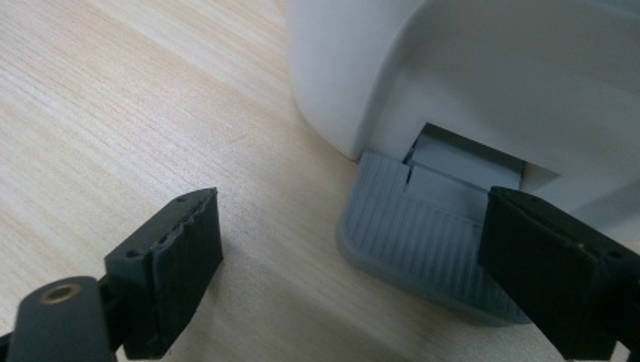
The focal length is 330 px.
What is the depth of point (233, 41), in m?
0.148
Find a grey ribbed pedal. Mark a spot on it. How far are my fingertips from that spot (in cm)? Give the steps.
Where the fingertips would meet: pixel (345, 206), depth ≈ 11.2 cm
Grey ribbed pedal: pixel (408, 236), depth ≈ 10.2 cm
Ahead = object depth - fingertip depth = 10.2 - 11.2 = -1.0 cm
Right of the fingertips ≈ 1.9 cm
Down from the fingertips ≈ 0.9 cm
Distance = √(ahead² + right² + down²) = √((-1.0)² + 1.9² + 0.9²) = 2.3 cm
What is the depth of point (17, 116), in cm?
11.6
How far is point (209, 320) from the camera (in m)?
0.095
